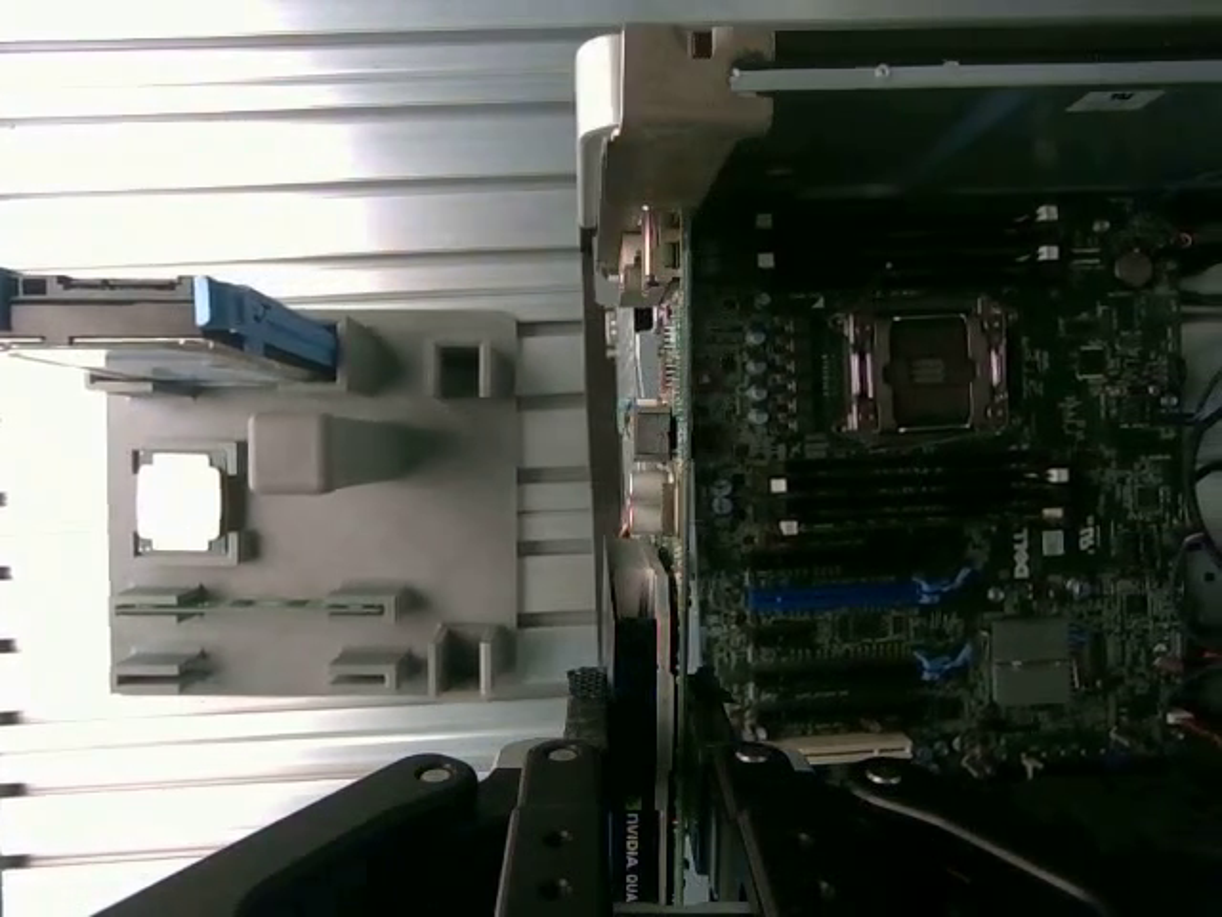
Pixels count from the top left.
> What's the actual width across the CPU socket? Use a full sentence.
The true width of the CPU socket is 86 millimeters.
> At what distance from the camera does the motherboard appear? Use a full sentence.
The camera sees the motherboard at a depth of 396 millimeters.
> What is the distance between the camera and the CPU socket? Use a full sentence.
From where the picture was taken, the CPU socket is about 396 millimeters away.
